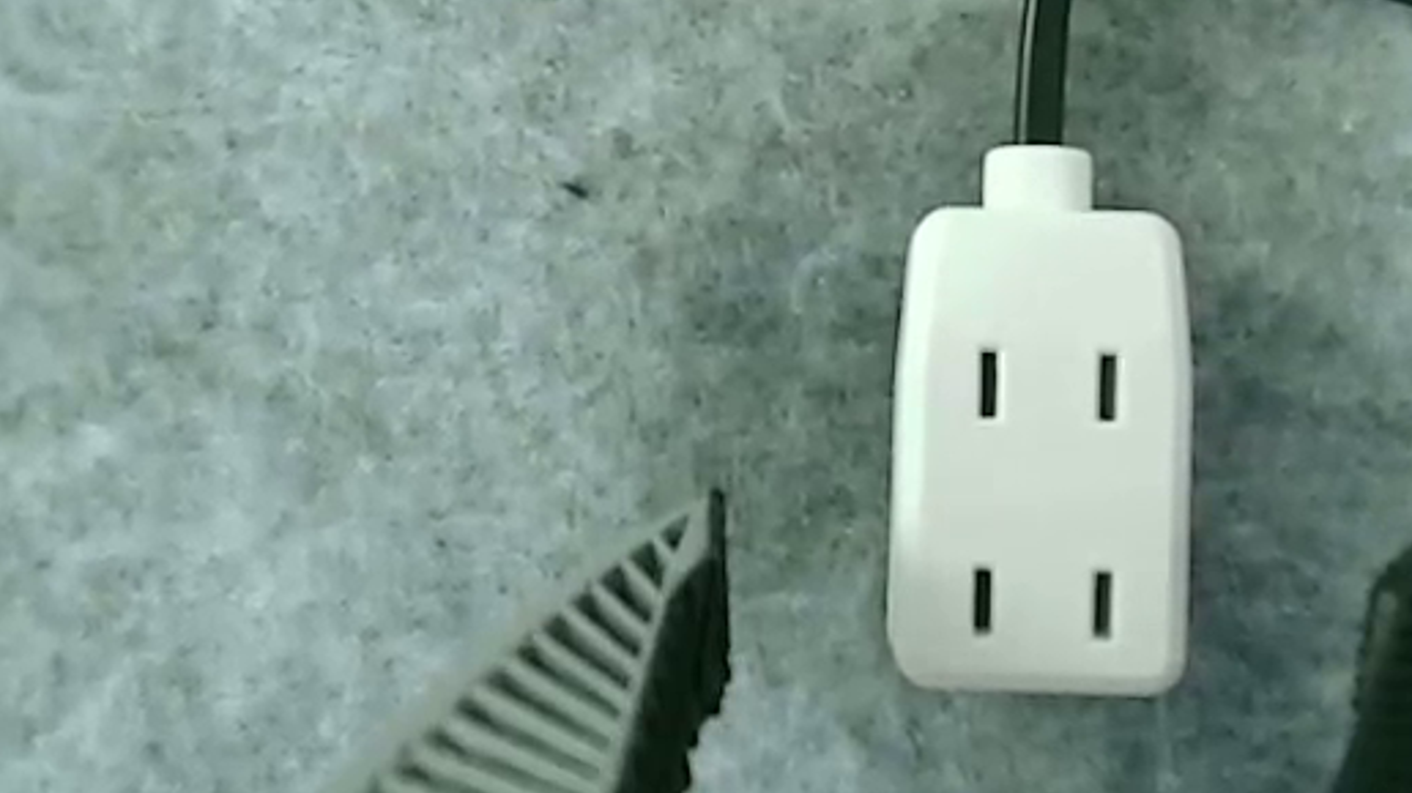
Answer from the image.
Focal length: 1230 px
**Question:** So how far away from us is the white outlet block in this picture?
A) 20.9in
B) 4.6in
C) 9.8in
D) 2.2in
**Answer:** B

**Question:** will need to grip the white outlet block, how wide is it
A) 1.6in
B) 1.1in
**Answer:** B

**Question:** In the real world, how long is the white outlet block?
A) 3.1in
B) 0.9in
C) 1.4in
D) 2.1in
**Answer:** D

